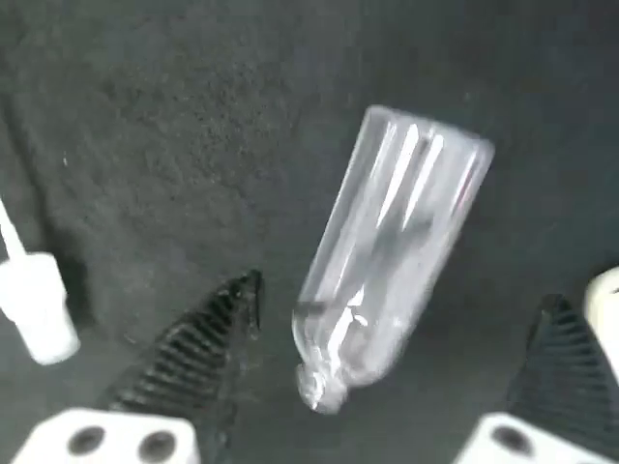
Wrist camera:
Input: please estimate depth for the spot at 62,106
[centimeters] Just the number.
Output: 15.6
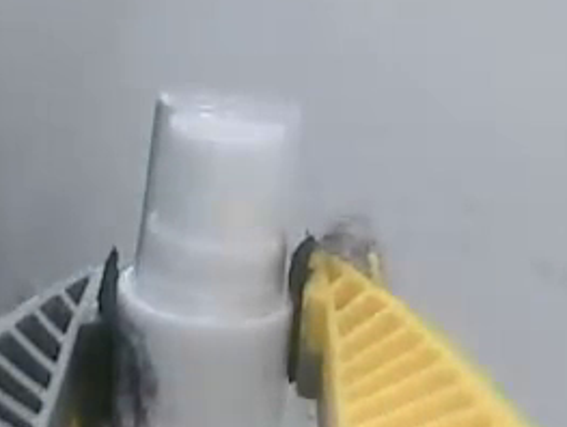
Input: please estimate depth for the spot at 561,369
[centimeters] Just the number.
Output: 88.2
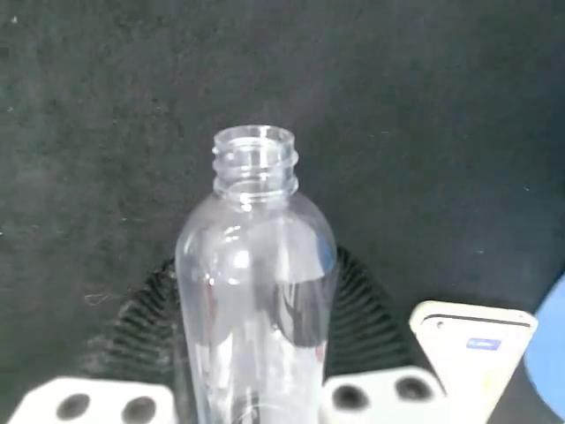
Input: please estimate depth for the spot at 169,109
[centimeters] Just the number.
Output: 16.0
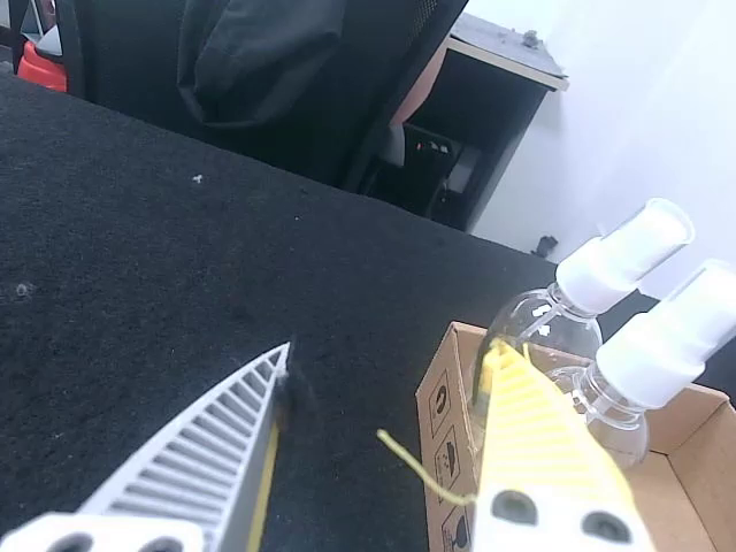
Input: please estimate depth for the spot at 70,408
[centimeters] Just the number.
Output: 22.3
